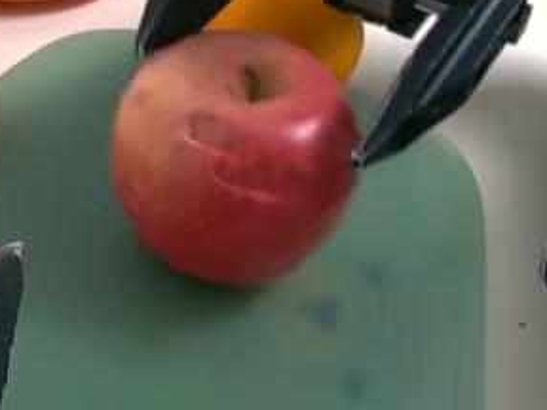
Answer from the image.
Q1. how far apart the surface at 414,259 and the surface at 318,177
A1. 8.5 cm

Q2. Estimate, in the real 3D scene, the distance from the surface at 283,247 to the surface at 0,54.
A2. 18.4 cm

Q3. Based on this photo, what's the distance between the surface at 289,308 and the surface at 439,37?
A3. 9.7 cm

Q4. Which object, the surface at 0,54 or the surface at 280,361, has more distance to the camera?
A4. The surface at 0,54

